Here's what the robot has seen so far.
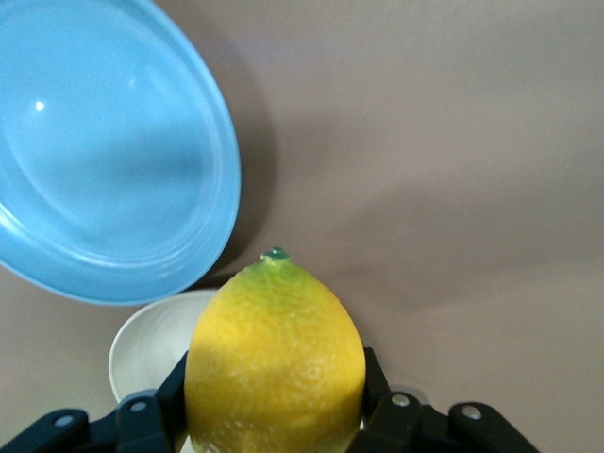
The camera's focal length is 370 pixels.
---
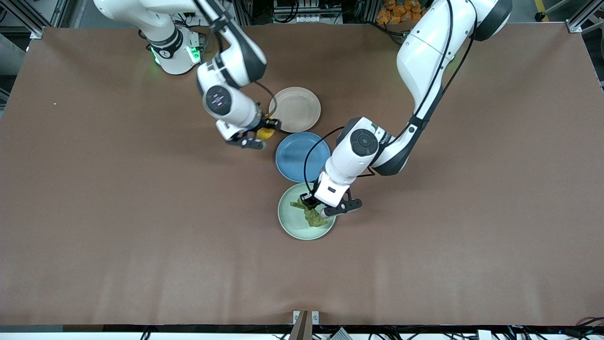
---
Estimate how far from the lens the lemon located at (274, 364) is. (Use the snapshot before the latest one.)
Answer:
10.9cm.
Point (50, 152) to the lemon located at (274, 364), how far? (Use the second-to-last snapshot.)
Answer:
22.5cm.
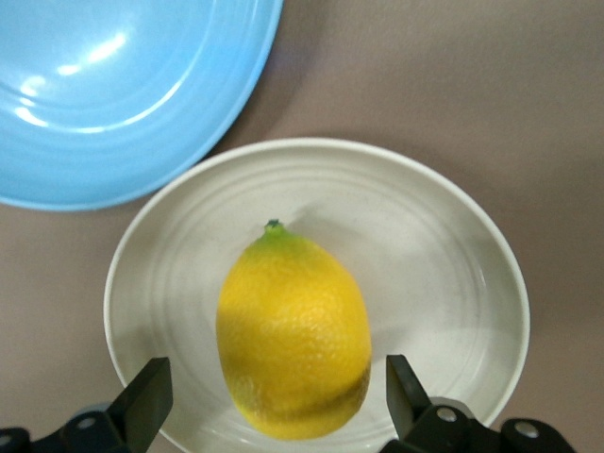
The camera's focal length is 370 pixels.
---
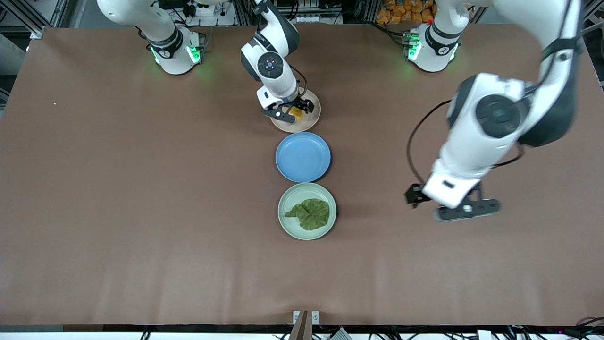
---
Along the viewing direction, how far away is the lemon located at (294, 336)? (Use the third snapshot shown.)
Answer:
13.6cm.
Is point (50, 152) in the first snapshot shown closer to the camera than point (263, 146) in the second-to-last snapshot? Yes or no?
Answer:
No.
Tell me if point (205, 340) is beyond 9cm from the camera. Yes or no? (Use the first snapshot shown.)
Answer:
Yes.
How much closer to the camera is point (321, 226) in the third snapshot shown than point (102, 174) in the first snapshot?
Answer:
6.9cm.
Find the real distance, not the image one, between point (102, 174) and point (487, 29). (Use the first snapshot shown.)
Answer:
24.1cm.
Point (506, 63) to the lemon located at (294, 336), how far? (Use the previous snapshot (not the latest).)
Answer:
14.0cm.
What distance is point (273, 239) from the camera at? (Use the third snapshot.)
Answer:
15.4cm.
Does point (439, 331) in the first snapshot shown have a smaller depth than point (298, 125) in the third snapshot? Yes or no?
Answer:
No.
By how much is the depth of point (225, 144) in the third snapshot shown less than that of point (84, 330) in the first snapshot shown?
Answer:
14.5cm.
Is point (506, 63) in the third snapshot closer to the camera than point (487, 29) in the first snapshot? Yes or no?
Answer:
Yes.
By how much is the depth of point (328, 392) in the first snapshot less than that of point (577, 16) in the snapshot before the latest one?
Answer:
3.0cm.
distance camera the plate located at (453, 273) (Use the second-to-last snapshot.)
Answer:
17.0cm.
